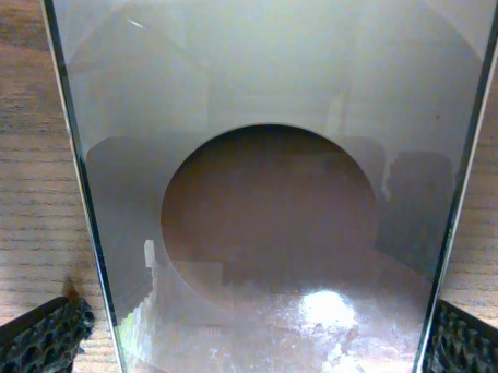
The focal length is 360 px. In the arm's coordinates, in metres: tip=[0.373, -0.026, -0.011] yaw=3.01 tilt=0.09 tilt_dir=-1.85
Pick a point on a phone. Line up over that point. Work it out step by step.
Phone: pixel (273, 112)
Spot straight below the gripper: (247, 318)
Offset right in the picture ≈ 0.005 m
Offset up in the picture ≈ 0.055 m
Picture right, in the arm's axes = (cos(yaw), sin(yaw)) = (cos(3.01), sin(3.01)) = (-0.991, 0.131)
Picture up, in the arm's axes = (-sin(yaw), cos(yaw)) = (-0.131, -0.991)
Move = offset right × picture right + offset up × picture up = 0.005 × (-0.991, 0.131) + 0.055 × (-0.131, -0.991) = (-0.012, -0.054) m
Target = tip + move = (0.373, -0.026) + (-0.012, -0.054) = (0.361, -0.080) m
Length of the move = √((-0.012)² + (-0.054)²) = 0.055 m
Lined up before moving (within 0.02 m)? 0.055 ≥ 0.02, so no
